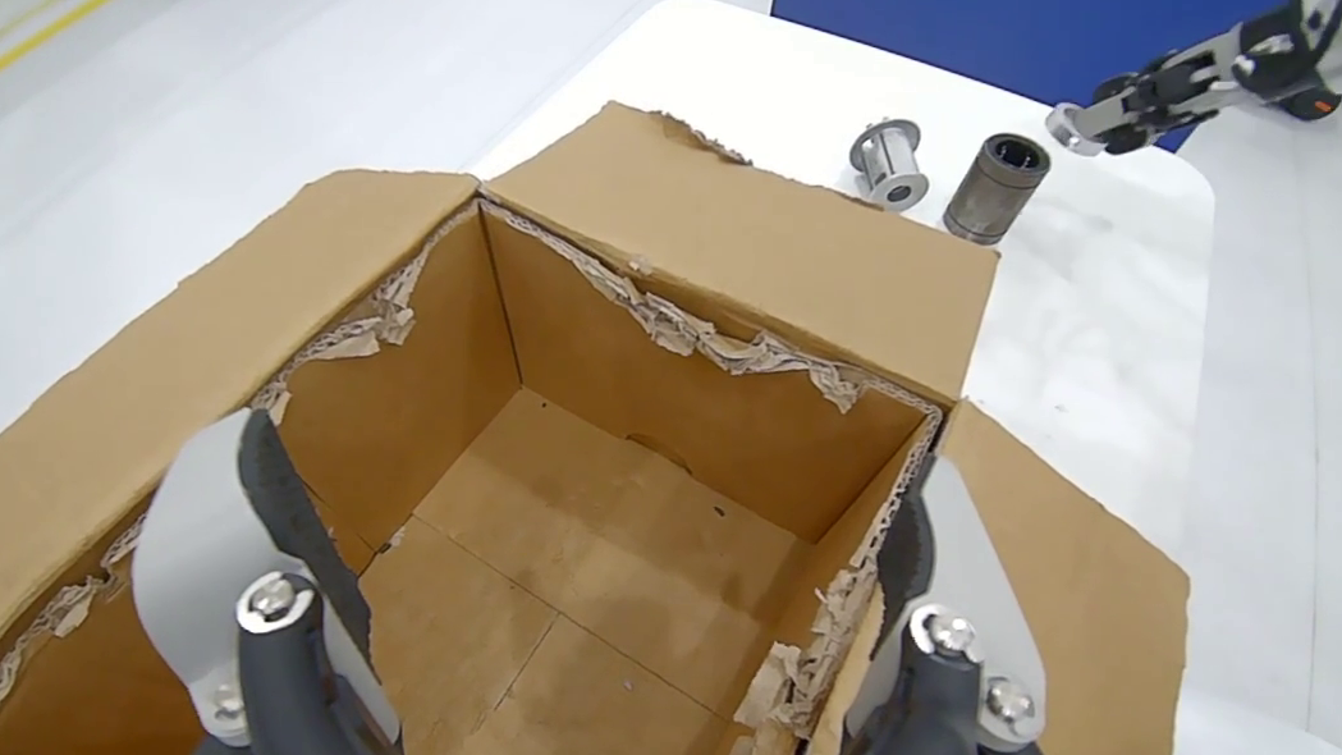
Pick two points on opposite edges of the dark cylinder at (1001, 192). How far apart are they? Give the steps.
Physical size ≈ 4.9 cm
Endpoints: (967, 173), (1024, 205)
Size in pixels = √((1024 − 967)² + (205 − 173)²) = 65 px
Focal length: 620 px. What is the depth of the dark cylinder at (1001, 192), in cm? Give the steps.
Depth = focal length × physical size ÷ size in pixels = 620 × 4.9 ÷ 65 = 46.7 cm
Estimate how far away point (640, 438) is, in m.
0.389
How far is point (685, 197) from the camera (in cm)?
30.2
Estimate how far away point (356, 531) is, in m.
0.336
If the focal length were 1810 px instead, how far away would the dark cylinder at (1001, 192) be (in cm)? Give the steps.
Depth = focal length × physical size ÷ size in pixels = 1810 × 4.9 ÷ 65 = 136.4 cm
